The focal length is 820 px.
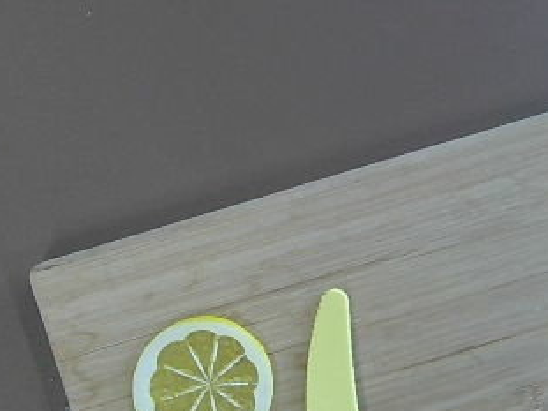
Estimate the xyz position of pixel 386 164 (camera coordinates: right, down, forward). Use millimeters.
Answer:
(47, -17, 342)

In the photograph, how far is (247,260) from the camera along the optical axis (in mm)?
342

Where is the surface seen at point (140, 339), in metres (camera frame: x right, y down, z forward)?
(-0.055, 0.055, 0.342)

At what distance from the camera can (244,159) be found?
1.165 ft

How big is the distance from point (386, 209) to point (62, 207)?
138 mm

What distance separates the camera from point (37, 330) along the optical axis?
35.7 cm

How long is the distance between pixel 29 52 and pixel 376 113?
15.1cm

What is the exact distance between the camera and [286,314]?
0.34m

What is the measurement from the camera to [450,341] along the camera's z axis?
0.35 m

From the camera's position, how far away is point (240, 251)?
0.34m

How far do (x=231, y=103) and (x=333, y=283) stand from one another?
89mm

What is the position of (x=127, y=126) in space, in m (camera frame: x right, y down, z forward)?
(-0.063, -0.034, 0.353)

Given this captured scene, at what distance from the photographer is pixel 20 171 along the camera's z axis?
35.3 centimetres

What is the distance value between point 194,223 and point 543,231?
0.15 metres

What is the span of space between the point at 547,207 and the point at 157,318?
170mm

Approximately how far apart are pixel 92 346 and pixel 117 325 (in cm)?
1.3

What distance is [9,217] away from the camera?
354 millimetres

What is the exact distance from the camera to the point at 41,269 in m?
0.34
